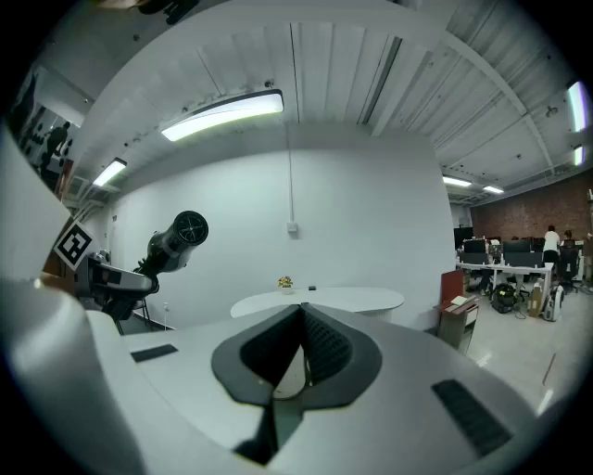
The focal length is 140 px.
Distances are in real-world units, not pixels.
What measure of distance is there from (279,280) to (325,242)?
1.720ft

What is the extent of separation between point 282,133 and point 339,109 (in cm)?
68.7

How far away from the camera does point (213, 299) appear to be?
127.8 centimetres

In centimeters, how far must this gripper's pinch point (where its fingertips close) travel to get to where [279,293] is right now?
114.3

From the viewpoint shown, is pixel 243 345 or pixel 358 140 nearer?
pixel 243 345

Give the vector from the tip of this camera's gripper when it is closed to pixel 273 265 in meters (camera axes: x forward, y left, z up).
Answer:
(1.157, 0.221, -0.220)

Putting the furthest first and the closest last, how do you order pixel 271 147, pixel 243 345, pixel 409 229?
pixel 271 147
pixel 409 229
pixel 243 345

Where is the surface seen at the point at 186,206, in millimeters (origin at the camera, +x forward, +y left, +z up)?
(1365, 1305, 347)

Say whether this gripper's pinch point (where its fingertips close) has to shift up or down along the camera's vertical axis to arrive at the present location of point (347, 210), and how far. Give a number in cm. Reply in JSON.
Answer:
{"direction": "up", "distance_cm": 29.6}

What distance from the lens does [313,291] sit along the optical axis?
1.147 metres

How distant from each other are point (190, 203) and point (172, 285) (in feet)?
3.337

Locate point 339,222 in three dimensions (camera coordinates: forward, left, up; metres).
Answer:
(1.255, -0.378, 0.128)

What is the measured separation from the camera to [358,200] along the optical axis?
125.9 centimetres

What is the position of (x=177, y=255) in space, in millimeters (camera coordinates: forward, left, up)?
(156, 166, -27)

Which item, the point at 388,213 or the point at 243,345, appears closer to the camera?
the point at 243,345

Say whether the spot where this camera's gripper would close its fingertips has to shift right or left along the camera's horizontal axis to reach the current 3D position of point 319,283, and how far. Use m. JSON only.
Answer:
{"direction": "right", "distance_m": 0.195}

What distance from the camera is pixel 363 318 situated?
7.9 cm

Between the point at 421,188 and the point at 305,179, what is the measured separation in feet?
4.283

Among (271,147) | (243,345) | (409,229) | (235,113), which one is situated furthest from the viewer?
(271,147)

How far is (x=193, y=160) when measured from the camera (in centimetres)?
140.9

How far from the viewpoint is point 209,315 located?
126.7cm

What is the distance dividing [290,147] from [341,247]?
114.9cm

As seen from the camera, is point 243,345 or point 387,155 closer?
point 243,345

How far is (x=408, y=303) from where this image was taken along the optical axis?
1.158 meters

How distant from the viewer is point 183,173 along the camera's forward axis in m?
1.403

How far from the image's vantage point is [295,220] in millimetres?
1279

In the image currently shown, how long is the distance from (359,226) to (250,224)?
103.4 cm
